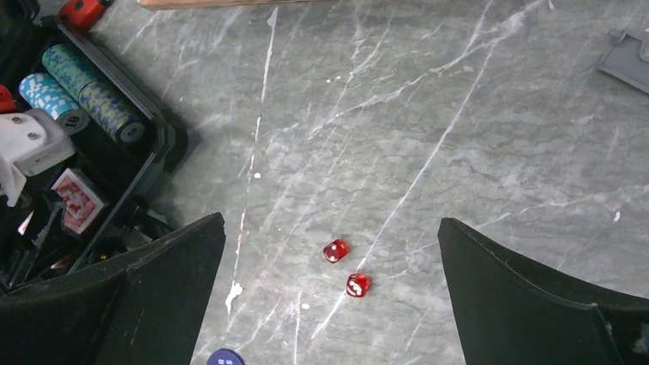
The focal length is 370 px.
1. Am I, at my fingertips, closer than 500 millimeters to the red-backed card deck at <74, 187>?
yes
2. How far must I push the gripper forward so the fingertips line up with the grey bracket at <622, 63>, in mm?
Roughly 182 millimeters ahead of the tips.
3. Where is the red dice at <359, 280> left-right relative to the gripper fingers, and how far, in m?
About 0.020 meters right.
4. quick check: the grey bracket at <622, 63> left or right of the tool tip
For the grey bracket at <622, 63>, it's right.
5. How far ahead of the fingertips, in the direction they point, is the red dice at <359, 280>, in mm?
Approximately 68 millimeters.
